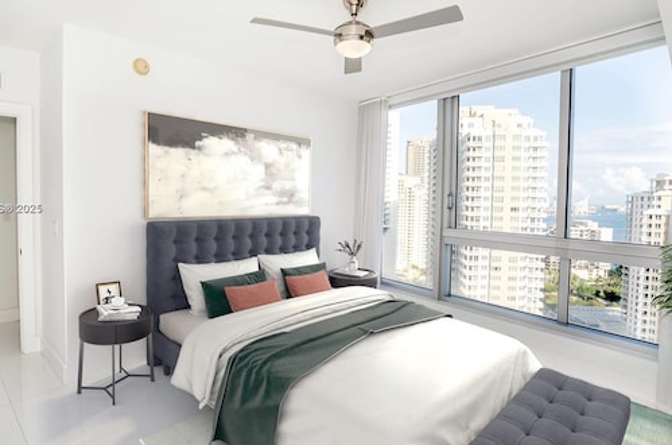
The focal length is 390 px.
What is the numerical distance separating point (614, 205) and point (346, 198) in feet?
8.57

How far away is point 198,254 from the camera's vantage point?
3333 mm

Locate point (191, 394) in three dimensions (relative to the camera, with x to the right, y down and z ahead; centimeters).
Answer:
(-96, 113, 257)

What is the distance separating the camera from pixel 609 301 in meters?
3.43

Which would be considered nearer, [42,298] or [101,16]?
[101,16]

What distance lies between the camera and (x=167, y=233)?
3.09m

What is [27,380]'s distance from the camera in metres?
2.83

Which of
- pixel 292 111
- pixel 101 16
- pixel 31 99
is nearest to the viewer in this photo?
pixel 101 16

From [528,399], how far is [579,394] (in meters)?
0.33

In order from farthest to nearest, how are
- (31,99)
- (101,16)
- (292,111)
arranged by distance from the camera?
1. (292,111)
2. (31,99)
3. (101,16)

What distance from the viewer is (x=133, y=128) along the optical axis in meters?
3.00

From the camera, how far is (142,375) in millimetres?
3003

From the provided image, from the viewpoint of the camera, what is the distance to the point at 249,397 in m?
2.09

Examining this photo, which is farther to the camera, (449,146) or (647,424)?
(449,146)

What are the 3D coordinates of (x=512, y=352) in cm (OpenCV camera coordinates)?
(104, 77, 250)

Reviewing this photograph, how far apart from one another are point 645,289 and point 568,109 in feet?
4.98

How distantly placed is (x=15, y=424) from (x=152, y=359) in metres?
0.88

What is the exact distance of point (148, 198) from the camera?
10.2ft

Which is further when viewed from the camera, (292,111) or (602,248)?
(292,111)

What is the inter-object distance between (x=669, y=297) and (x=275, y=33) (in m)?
3.11

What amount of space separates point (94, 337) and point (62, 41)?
6.84 ft

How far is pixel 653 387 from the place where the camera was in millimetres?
3116

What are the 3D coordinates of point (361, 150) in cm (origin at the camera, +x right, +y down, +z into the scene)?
(30, -90, 489)
